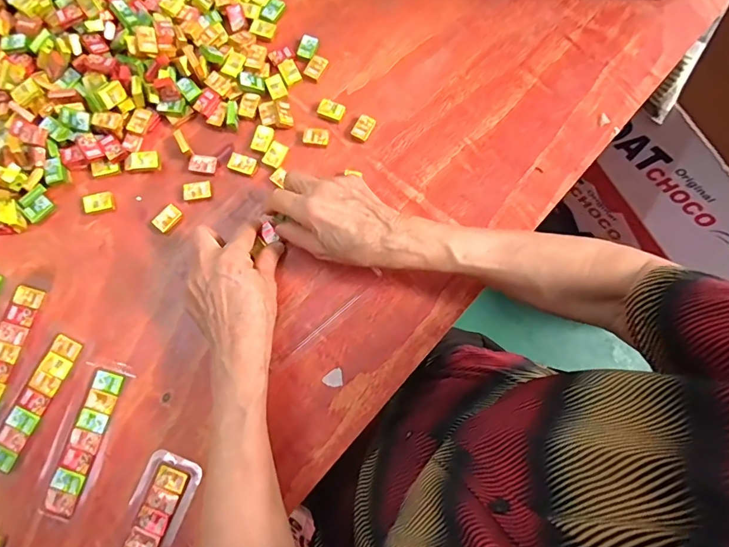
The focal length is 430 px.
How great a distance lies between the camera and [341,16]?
46.5cm

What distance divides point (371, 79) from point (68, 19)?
1.008ft

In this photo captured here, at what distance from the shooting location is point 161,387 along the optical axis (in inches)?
14.76

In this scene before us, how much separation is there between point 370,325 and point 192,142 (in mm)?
255

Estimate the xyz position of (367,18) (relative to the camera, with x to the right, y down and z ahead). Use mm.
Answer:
(2, -276, 468)

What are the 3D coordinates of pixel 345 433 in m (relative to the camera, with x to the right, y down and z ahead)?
(-0.018, 0.140, 0.377)

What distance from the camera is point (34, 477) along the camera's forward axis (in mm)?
347

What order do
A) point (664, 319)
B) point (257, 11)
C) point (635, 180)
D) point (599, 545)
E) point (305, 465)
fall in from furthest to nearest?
point (635, 180) → point (257, 11) → point (305, 465) → point (664, 319) → point (599, 545)

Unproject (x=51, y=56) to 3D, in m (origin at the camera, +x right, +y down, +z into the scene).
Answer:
(-0.307, -0.212, 0.405)

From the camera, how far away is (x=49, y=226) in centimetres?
39.9

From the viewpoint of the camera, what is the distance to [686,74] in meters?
0.738

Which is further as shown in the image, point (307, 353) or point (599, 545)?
point (307, 353)

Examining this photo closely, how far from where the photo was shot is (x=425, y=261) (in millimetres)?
348

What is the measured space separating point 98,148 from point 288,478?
0.352 metres

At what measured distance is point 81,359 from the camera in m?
0.370

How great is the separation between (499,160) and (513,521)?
1.035 feet

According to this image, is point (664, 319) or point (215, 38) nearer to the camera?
point (664, 319)

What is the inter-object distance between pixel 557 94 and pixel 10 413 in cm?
60.0

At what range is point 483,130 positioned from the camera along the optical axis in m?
0.444

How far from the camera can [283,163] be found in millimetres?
419

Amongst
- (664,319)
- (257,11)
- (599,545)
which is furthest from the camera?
(257,11)

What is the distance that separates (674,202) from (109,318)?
0.954m
